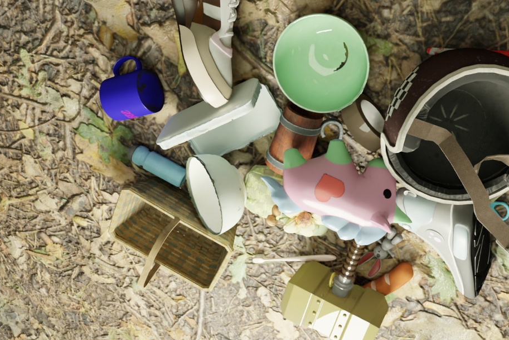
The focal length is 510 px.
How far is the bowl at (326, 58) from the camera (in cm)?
79.9
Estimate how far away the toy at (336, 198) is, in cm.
81.7
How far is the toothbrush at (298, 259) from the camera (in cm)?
106.8
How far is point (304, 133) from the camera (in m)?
0.850
